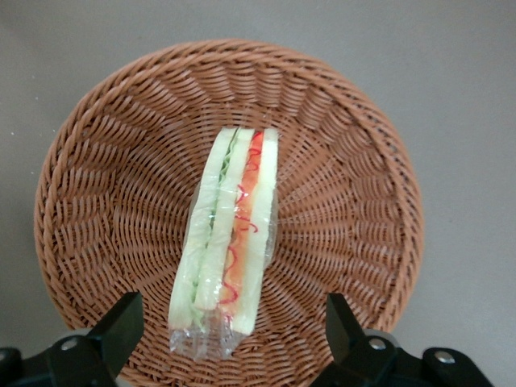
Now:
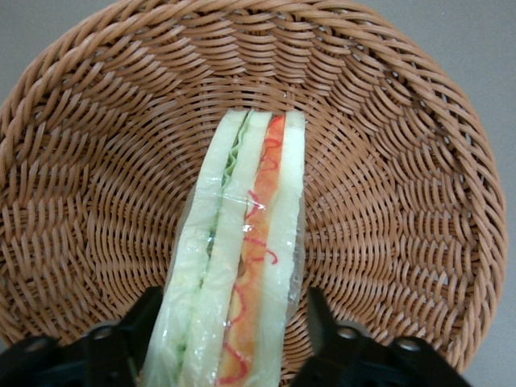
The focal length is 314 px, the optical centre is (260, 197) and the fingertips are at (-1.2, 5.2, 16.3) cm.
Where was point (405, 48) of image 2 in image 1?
[345, 86]
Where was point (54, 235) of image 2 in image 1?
[89, 224]
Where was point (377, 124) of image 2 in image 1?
[332, 137]
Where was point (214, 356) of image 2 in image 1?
[216, 287]
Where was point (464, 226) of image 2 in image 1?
[394, 209]
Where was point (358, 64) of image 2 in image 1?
[313, 96]
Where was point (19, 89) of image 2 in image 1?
[74, 115]
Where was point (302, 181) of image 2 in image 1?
[276, 178]
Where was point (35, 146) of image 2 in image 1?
[81, 156]
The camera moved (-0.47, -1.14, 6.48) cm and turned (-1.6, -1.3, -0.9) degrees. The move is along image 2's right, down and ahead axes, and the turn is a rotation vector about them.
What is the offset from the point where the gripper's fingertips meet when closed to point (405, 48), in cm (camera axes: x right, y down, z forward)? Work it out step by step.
Same point in image 1: (345, 86)
Lens distortion: small
With the camera's turn undone = (345, 86) rotated by (1.6, 1.3, 0.9) degrees = (355, 77)
Disparity in x = 355 - 405 = -50 px
Pixels from centre = 355 - 260 = 95 px
Depth = (focal length * move right - pixels from centre * move ahead) / disparity = (314 * (-0.47) - 95 * 6.48) / (-50) = (-147.58 - 615.6) / (-50) = -763.18 / (-50) = 15.3 cm
Right of the camera = (x - centre x) * depth / focal length = (405 - 260) * 15.3 / 314 = 7.1 cm
Down from the camera = (y - centre y) * depth / focal length = (48 - 197) * 15.3 / 314 = -7.3 cm
From the fingertips = (right, down, depth) - fingertips = (7.1, -7.3, 15.3) - (-1.2, 5.2, 16.3) = (8.3, -12.5, -1.0) cm
Between the fingers? no
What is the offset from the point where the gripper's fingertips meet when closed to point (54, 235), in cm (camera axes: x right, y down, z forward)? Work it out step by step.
Same point in image 1: (89, 224)
Lens distortion: small
With the camera's turn undone = (89, 224) rotated by (1.6, 1.3, 0.9) degrees = (98, 212)
Disparity in x = 98 - 54 = 44 px
Pixels from centre = 98 - 260 = -162 px
Depth = (focal length * move right - pixels from centre * move ahead) / disparity = (314 * (-0.47) - (-162) * 6.48) / 44 = (-147.58 - (-1049.76)) / 44 = 902.18 / 44 = 20.5 cm
Right of the camera ~ -13.6 cm
Down from the camera ~ 2.5 cm
From the fingertips = (right, down, depth) - fingertips = (-13.6, 2.5, 20.5) - (-1.2, 5.2, 16.3) = (-12.4, -2.7, 4.2) cm
Between the fingers? no
